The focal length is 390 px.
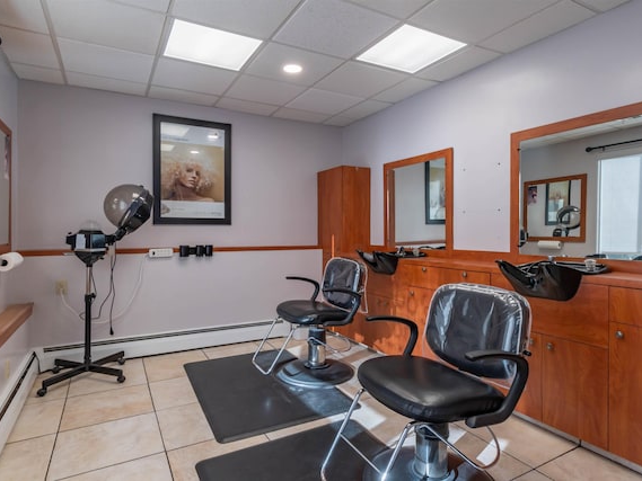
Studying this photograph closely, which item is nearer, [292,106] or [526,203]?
[526,203]

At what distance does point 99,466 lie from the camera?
2099 mm

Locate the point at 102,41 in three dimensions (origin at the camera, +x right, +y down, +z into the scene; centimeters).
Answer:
(-150, -137, 270)

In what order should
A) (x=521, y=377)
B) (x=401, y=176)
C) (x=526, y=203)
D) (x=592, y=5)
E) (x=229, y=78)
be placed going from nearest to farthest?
(x=521, y=377)
(x=592, y=5)
(x=526, y=203)
(x=229, y=78)
(x=401, y=176)

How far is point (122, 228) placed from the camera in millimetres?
3295

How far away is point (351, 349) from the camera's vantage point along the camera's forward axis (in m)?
3.99

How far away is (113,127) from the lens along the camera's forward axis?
3743 mm

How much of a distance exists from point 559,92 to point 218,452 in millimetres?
3120

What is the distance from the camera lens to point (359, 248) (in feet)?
14.5

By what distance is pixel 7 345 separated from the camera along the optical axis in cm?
264

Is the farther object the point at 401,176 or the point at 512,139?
the point at 401,176

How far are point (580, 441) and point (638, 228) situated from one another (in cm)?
128

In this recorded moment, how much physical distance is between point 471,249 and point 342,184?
5.44 ft

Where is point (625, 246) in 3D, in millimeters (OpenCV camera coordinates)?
(1810, 33, 2247)

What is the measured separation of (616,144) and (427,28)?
139cm

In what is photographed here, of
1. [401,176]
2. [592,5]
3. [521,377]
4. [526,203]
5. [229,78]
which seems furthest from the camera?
[401,176]

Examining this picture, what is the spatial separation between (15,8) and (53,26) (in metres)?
0.22

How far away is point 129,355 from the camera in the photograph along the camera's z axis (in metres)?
3.78

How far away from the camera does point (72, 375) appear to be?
10.3ft

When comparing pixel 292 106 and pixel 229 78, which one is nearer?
pixel 229 78

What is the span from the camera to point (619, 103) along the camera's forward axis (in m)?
2.25

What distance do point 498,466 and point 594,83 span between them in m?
2.35

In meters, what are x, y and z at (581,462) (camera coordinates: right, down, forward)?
(1.41, 1.21, 2.06)
